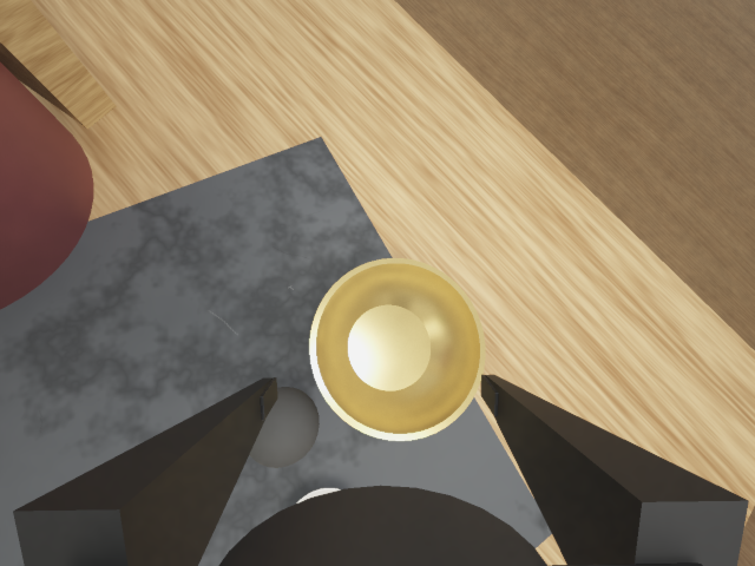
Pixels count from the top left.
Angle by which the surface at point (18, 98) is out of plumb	2 degrees
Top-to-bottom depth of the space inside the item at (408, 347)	35 mm
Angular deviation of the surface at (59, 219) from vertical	3 degrees
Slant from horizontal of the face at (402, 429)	77 degrees
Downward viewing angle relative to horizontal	73 degrees
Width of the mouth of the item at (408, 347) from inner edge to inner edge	101 mm
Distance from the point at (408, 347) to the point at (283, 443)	101 mm
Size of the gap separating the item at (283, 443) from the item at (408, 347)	9 mm
